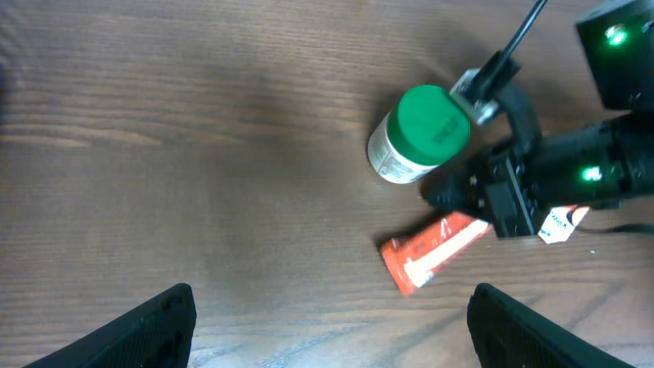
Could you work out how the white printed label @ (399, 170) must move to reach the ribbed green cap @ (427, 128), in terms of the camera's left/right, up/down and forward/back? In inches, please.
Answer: 0.6 inches right, 1.3 inches up, 1.4 inches back
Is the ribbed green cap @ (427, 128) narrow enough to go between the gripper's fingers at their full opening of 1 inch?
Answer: No
